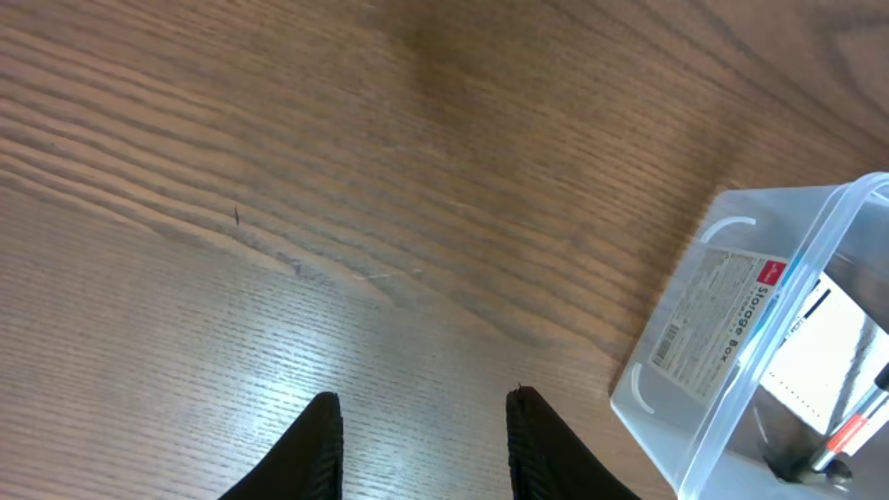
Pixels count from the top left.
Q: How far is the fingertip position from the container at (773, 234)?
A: 21.9 centimetres
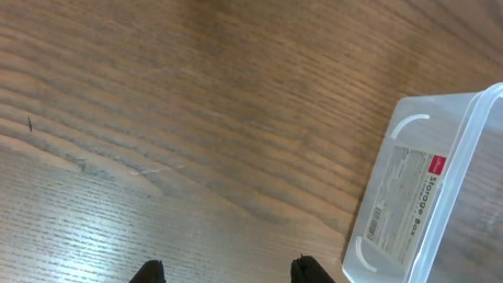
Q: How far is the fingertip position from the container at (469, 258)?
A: 34.1 centimetres
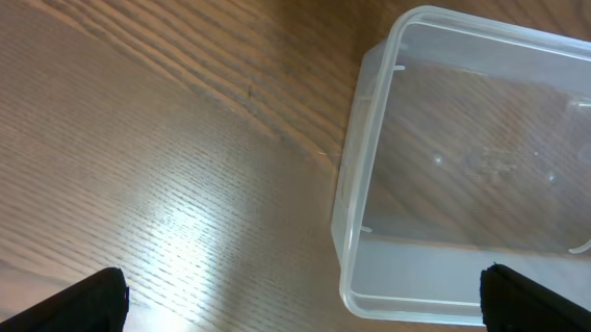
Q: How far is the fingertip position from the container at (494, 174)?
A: 27.6 centimetres
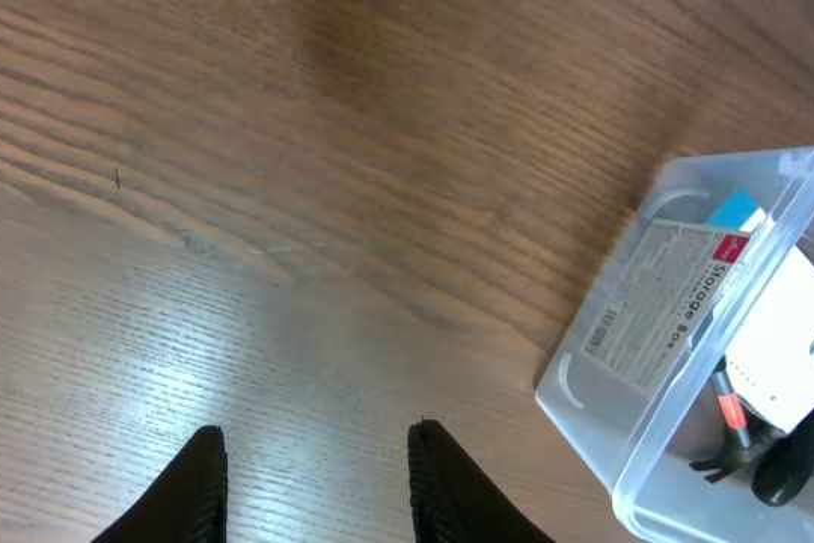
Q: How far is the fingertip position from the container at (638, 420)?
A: 17.5 centimetres
